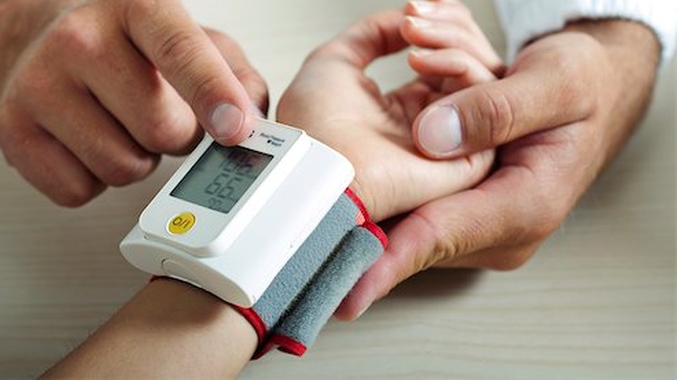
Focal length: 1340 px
1. how long is the white plastic device casing actually, not in the image
Report lengths in meters. Digits only.
0.075
2. What distance is the white plastic device casing from the camera at? Report lengths in meters. Digits only.
0.437
